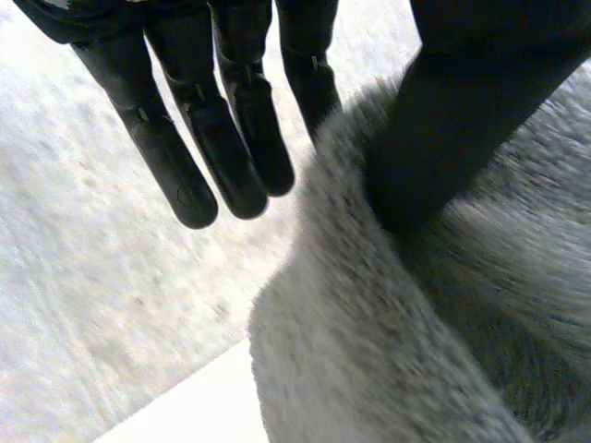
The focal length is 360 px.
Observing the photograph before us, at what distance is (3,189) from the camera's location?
503 mm

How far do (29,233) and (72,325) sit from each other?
145mm

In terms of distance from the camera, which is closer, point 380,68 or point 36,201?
point 36,201

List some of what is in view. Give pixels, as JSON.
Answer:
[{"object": "grey cloth", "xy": [416, 332]}]

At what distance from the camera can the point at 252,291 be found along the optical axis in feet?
2.221

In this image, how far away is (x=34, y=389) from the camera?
48.2 centimetres

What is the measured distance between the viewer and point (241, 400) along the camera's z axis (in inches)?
16.80

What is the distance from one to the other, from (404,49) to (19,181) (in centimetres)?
103.6

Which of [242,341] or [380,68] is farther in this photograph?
[380,68]

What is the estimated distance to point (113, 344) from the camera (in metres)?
0.540

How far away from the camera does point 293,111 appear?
810 mm

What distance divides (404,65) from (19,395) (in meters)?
1.141

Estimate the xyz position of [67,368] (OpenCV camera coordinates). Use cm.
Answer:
(-32.2, 20.3, 50.5)

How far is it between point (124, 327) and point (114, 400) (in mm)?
104

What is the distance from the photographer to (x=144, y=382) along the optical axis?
0.553 meters

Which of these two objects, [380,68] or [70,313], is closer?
[70,313]

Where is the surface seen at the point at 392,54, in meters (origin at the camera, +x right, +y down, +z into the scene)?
(0.281, -0.494, 1.049)

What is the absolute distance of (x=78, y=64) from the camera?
1.926 ft
